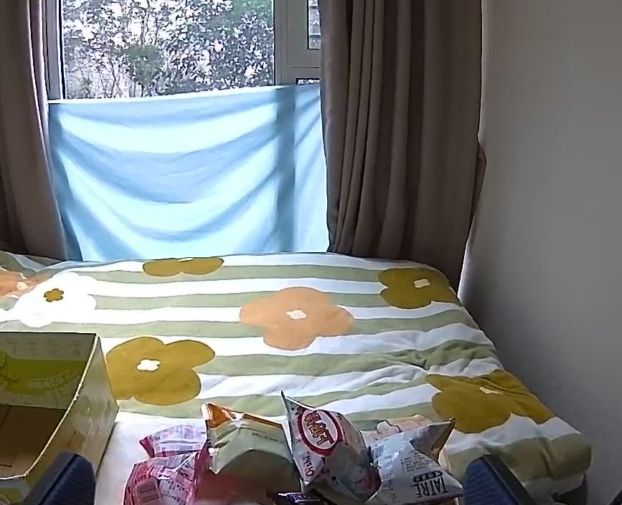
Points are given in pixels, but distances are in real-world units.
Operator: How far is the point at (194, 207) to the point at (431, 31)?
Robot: 1.16 metres
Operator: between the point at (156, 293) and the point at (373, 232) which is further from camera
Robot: the point at (373, 232)
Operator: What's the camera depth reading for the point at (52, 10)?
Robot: 1.41 metres
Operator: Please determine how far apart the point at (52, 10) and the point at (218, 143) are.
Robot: 0.97 metres
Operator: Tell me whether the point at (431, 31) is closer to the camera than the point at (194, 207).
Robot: yes
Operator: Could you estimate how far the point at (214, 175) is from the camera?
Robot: 1.73 metres
